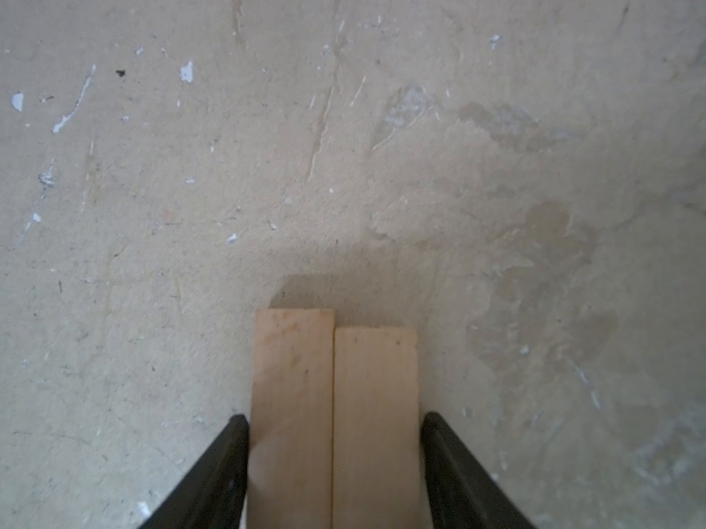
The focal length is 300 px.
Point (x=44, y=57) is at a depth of 0.115 m.
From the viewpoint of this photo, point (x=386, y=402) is 0.088 m away.
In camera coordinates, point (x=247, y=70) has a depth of 0.115 m.
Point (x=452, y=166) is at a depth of 0.111 m.
